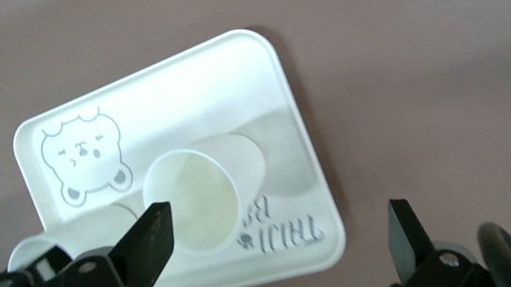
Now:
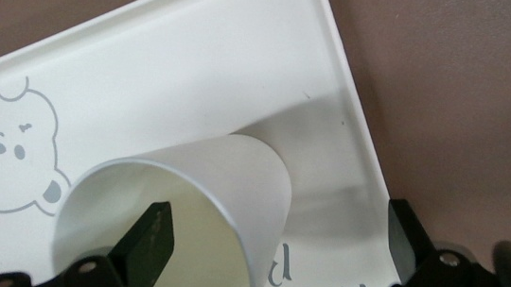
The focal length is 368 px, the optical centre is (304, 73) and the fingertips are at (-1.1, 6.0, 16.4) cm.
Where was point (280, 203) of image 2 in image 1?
[258, 171]
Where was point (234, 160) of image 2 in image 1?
[228, 148]
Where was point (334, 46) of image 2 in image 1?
[282, 83]
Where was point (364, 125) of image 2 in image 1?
[303, 127]
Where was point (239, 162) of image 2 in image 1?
[231, 149]
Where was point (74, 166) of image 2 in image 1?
[133, 159]
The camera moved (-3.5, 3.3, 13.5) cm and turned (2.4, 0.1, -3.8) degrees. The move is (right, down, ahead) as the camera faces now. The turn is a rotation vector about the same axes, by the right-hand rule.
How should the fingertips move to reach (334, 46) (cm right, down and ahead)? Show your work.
Match in image 1: (282, 83)
Lens distortion: small
With the camera's turn undone = (282, 83) rotated by (-2.4, -0.1, 3.8) degrees = (280, 97)
Parallax in x = 280 − 334 = -54 px
Pixels from centre = 280 − 304 = -24 px
Depth = (focal length × move right − pixels from centre × move ahead) / parallax = (368 × (-3.5) − (-24) × 13.5) / (-54) = (-1288 − (-324)) / (-54) = -964 / (-54) = 17.9 cm
Right of the camera = (x − centre x) × depth / focal length = (334 − 304) × 17.9 / 368 = 1.5 cm
Down from the camera = (y − centre y) × depth / focal length = (46 − 73) × 17.9 / 368 = -1.3 cm
From the fingertips = (right, down, depth) − fingertips = (1.5, -1.3, 17.9) − (-1.1, 6.0, 16.4) = (2.6, -7.3, 1.5) cm
Between the fingers? no
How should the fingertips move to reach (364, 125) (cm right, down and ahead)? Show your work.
Match in image 1: (303, 127)
Lens distortion: small
With the camera's turn undone = (303, 127) rotated by (-2.4, -0.1, 3.8) degrees = (298, 143)
Parallax in x = 298 − 364 = -66 px
Pixels from centre = 298 − 304 = -6 px
Depth = (focal length × move right − pixels from centre × move ahead) / parallax = (368 × (-3.5) − (-6) × 13.5) / (-66) = (-1288 − (-81)) / (-66) = -1207 / (-66) = 18.3 cm
Right of the camera = (x − centre x) × depth / focal length = (364 − 304) × 18.3 / 368 = 3.0 cm
Down from the camera = (y − centre y) × depth / focal length = (125 − 73) × 18.3 / 368 = 2.6 cm
From the fingertips = (right, down, depth) − fingertips = (3.0, 2.6, 18.3) − (-1.1, 6.0, 16.4) = (4.1, -3.4, 1.9) cm
Between the fingers? no
